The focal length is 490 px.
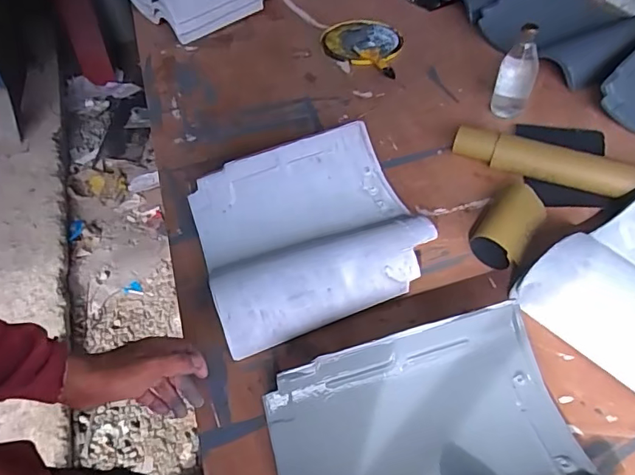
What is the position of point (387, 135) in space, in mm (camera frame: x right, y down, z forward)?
(132, -193, 925)

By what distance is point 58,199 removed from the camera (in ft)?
6.083

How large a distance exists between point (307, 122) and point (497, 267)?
478 millimetres

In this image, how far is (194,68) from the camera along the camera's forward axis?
106.8 cm

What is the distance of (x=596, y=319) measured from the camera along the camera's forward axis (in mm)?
596

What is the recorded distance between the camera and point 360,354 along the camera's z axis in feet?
1.826

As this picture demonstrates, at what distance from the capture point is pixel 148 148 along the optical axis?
213.6 cm

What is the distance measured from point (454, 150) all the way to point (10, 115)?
1931 mm

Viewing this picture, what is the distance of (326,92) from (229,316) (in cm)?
60.0

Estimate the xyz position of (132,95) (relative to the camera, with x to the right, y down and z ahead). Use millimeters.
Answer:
(-893, -690, 2336)

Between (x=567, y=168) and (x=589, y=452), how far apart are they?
455 millimetres

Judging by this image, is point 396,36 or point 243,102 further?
point 396,36

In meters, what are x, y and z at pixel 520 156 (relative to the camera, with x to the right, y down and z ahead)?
(0.347, -0.138, 0.834)

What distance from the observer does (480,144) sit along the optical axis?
33.82 inches

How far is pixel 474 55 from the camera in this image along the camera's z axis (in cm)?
113.4

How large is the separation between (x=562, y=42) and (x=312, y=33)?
56.7cm

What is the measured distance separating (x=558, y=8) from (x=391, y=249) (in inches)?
33.63

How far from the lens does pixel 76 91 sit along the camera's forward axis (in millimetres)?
2449

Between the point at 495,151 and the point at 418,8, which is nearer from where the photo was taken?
the point at 495,151

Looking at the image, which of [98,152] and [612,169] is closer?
[612,169]

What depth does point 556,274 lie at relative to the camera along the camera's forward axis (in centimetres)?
62.4

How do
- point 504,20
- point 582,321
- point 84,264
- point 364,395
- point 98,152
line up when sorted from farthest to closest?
1. point 98,152
2. point 84,264
3. point 504,20
4. point 582,321
5. point 364,395

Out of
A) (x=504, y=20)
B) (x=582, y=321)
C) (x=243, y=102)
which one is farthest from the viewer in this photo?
(x=504, y=20)
